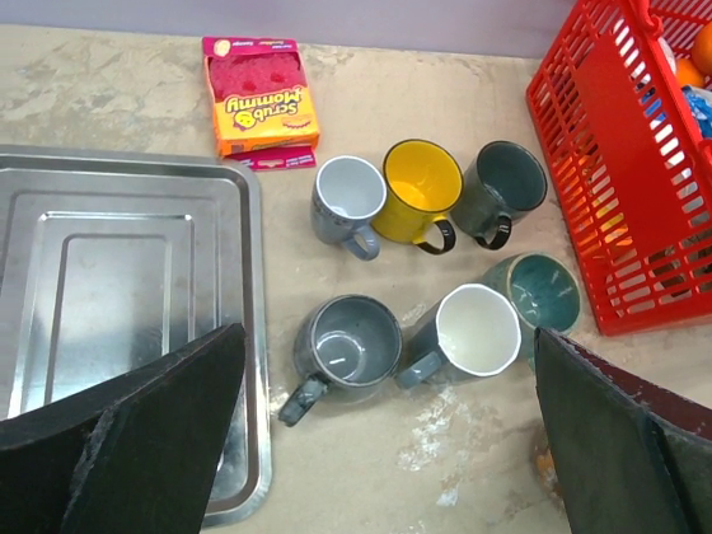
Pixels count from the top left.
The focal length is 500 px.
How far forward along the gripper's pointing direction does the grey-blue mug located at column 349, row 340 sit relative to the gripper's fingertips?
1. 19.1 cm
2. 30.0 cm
1. 19.1 cm
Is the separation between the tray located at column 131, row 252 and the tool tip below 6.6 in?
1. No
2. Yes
1. No
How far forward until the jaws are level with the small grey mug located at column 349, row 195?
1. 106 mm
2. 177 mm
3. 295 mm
3. 295 mm
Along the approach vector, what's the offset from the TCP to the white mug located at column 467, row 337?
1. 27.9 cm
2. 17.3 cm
2. 17.3 cm
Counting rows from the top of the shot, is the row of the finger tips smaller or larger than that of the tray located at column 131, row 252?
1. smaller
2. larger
2. larger
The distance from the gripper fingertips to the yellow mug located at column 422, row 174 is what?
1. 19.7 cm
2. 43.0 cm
2. 43.0 cm
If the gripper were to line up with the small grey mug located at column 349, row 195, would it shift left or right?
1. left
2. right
1. left
